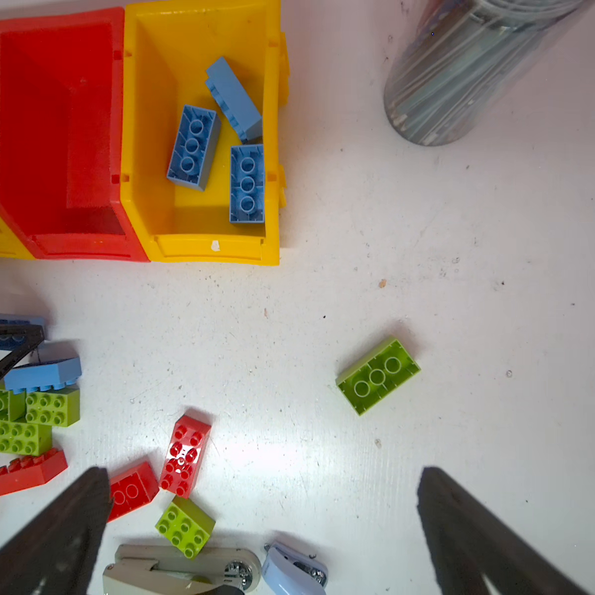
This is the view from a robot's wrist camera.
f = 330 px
Q: Looking from the camera, where would a wedge on the light blue rectangular plastic brick seen at (200, 125) stop it from drifting sideways into the green brick seen at (385, 368), right or left?
A: right
Q: Moving leftward in the image from the green brick seen at (385, 368), is the gripper heading away from or toward the blue lego seen at (240, 110)?
A: toward
Q: Going from the bottom of the image toward the top, which do you get to later: the light blue rectangular plastic brick seen at (200, 125) or the green brick seen at (385, 368)?
A: the light blue rectangular plastic brick
Q: From the viewpoint of someone looking back toward the camera, is the light blue rectangular plastic brick seen at (200, 125) on their left or right?
A: right
